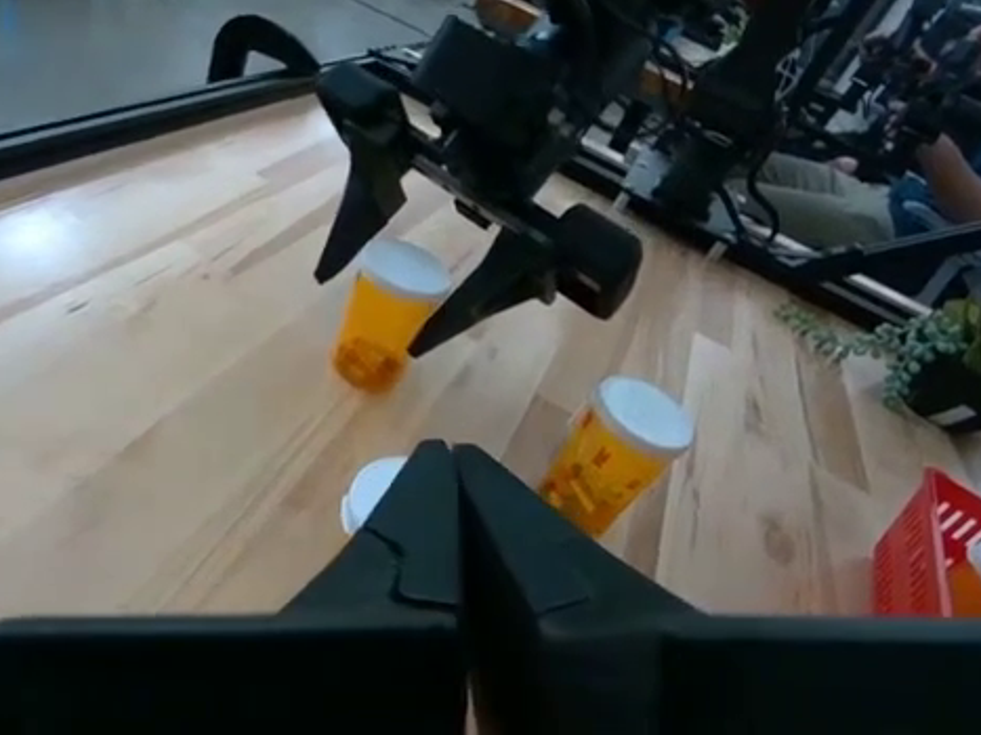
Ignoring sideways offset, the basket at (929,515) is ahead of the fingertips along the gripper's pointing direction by 19 cm.
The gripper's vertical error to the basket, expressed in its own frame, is 13 cm down.
